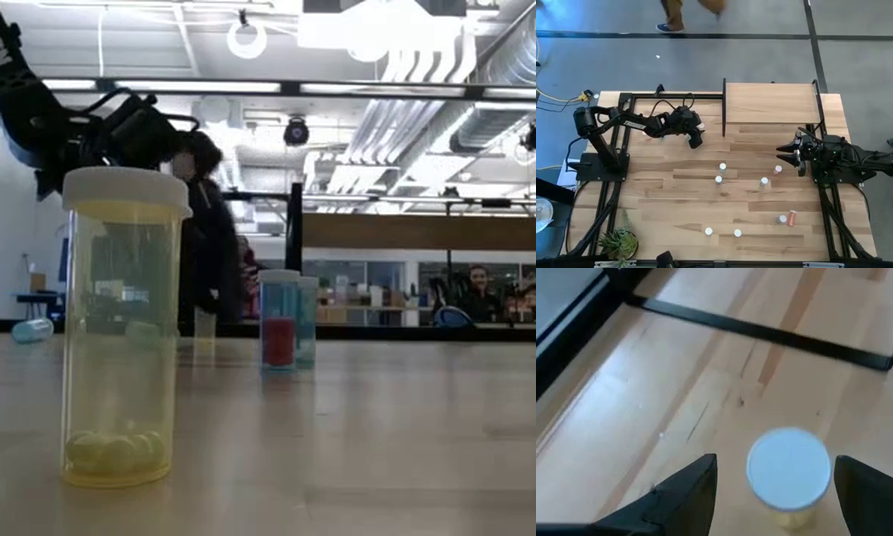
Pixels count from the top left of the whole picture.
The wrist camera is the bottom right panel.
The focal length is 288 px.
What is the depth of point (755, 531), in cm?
13.7
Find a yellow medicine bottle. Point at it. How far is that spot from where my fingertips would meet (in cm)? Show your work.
Where the fingertips would meet: at (781, 469), depth: about 11.0 cm
Yellow medicine bottle: at (789, 474), depth: about 8.7 cm
Ahead = object depth - fingertip depth = 8.7 - 11.0 = -2.3 cm
Right of the fingertips: about 0.0 cm
Down from the fingertips: about -0.2 cm
Distance = sqrt(ahead^2 + right^2 + down^2) = sqrt((-2.3)^2 + 0.0^2 + (-0.2)^2) = 2.3 cm
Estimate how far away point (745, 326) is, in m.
0.199
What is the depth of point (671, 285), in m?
0.230
